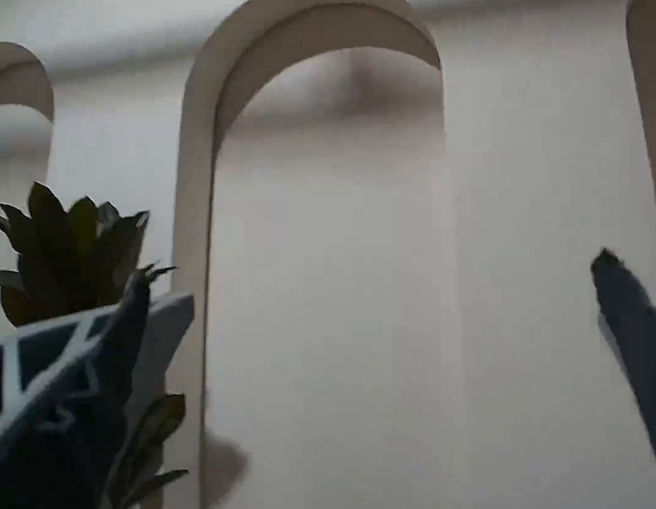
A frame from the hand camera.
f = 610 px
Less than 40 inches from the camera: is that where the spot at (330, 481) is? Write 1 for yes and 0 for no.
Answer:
0
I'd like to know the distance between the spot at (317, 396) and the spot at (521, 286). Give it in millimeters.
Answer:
Close to 674 millimeters.
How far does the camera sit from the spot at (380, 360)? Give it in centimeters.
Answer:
Estimated at 171.1 centimeters.
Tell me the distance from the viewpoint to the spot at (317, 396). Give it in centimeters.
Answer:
I'd estimate 176.6 centimeters.
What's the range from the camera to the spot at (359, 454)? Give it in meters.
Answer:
1.702 meters, roughly.
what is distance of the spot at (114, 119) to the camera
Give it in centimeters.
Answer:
Depth: 189.0 centimeters.
